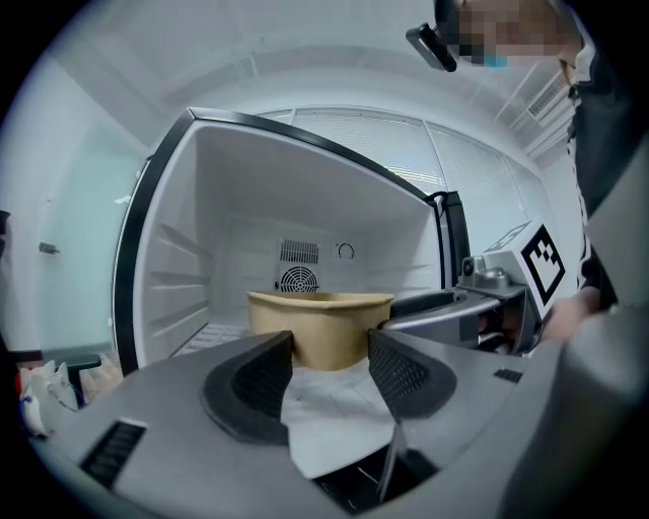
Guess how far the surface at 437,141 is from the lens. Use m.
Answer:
0.88
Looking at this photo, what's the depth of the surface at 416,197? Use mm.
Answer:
229
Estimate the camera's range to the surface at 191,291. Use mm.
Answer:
156
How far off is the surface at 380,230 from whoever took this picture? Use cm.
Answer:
34
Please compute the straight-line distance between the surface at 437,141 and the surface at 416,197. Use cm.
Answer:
128
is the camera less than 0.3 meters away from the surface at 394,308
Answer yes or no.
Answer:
Yes
